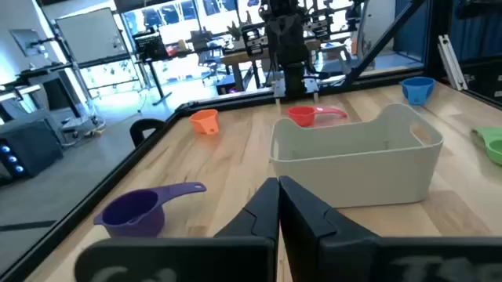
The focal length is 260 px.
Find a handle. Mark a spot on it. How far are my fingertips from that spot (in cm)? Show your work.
Where the fingertips would meet: pixel (276, 187), depth ≈ 11.0 cm
Handle: pixel (168, 192), depth ≈ 35.5 cm
Ahead = object depth - fingertip depth = 35.5 - 11.0 = 24.5 cm
Right of the fingertips ≈ -12.9 cm
Down from the fingertips ≈ 5.0 cm
Distance = sqrt(ahead^2 + right^2 + down^2) = sqrt(24.5^2 + (-12.9)^2 + 5.0^2) = 28.1 cm
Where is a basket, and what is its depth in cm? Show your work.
Pixel: (361, 163)
Edges: (272, 163), (439, 150)
Span in pixels = sqrt((439 - 272)^2 + (163 - 150)^2) = 168 px
Physical span ≈ 17.7 cm
Depth = focal length * physical span / span in pixels = 260 * 17.7 / 168 = 27.4 cm
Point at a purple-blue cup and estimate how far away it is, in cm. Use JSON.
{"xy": [140, 204], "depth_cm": 36.7}
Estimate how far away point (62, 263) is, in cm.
33.1
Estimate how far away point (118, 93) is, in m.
3.710
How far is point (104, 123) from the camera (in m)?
3.699
